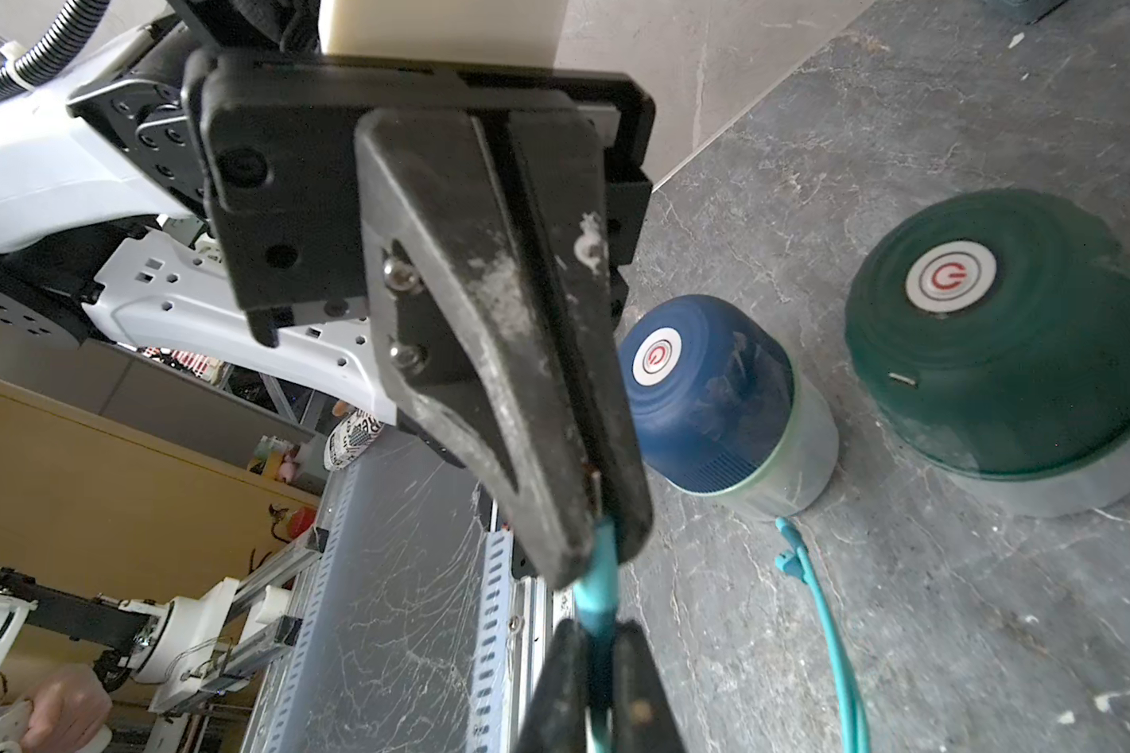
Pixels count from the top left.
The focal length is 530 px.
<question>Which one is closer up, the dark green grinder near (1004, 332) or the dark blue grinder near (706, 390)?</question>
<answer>dark green grinder</answer>
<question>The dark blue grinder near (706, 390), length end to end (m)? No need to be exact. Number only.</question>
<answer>0.13</answer>
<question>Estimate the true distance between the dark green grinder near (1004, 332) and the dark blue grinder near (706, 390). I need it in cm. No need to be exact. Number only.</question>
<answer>11</answer>
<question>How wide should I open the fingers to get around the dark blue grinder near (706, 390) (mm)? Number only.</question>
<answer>82</answer>
